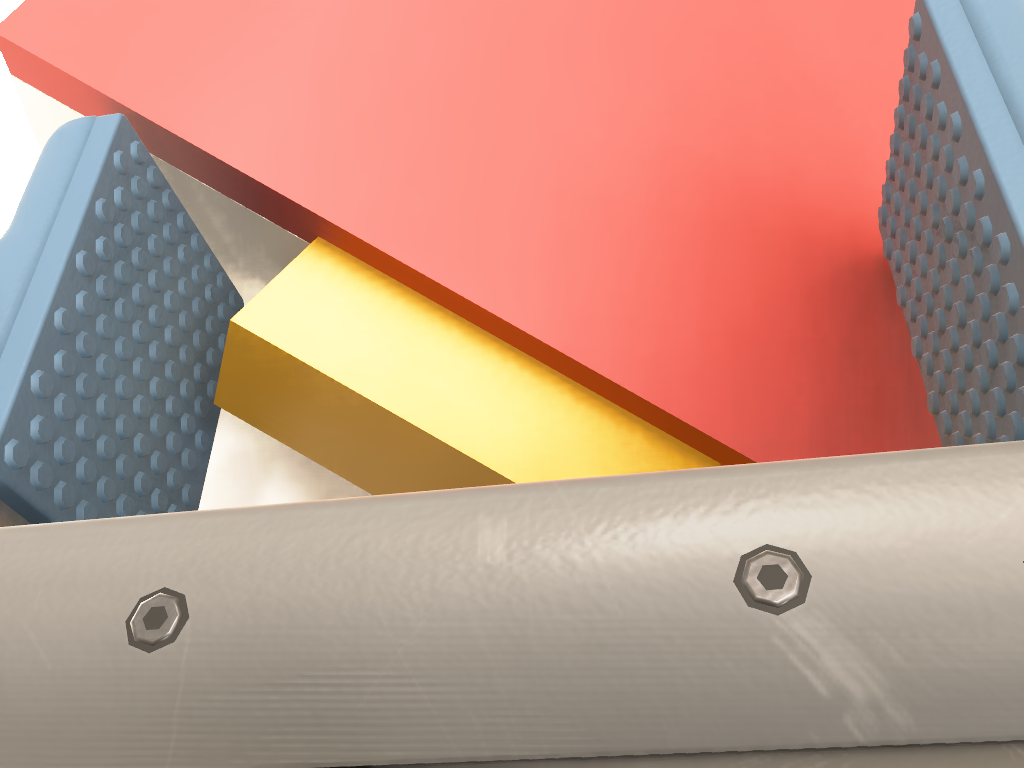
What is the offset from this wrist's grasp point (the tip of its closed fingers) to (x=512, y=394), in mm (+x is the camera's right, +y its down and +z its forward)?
(-1, 30, -5)

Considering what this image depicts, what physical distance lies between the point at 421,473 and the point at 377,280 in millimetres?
27

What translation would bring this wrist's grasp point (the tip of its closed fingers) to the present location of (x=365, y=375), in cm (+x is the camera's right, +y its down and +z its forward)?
(-1.9, 2.7, -1.1)

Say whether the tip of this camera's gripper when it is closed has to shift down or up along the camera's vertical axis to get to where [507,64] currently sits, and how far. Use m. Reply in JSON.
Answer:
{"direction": "up", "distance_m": 0.018}

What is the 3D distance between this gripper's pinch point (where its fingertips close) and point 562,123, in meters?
0.015

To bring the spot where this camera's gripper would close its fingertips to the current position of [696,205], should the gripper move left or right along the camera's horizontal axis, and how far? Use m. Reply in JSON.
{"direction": "right", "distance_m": 0.025}

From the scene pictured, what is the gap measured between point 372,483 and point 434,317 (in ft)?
0.076

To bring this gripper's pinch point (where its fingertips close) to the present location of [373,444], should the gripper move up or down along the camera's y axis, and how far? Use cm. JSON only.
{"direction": "down", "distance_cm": 3.6}

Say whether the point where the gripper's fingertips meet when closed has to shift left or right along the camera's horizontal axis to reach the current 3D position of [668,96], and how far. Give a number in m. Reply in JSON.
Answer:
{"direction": "right", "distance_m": 0.022}

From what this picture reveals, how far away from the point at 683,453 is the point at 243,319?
0.059m

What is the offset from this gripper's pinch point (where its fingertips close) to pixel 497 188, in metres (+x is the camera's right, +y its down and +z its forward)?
(-0.003, 0.002, 0.004)

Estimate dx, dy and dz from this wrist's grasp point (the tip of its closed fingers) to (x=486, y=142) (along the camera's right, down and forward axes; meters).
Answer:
(-0.005, -0.005, 0.006)

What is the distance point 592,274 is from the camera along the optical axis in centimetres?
13.0

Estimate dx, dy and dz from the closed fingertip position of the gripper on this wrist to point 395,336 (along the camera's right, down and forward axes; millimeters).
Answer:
(-16, 22, -5)

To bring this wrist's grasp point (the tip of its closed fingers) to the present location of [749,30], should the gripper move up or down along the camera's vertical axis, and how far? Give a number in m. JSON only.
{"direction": "up", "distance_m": 0.027}

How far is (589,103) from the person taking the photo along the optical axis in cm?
14.1

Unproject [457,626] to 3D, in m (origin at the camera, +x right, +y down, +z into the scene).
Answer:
(-0.004, 0.016, 0.065)

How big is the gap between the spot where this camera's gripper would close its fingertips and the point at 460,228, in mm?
11

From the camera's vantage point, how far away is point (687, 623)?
62 mm

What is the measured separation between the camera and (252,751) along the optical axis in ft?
0.205
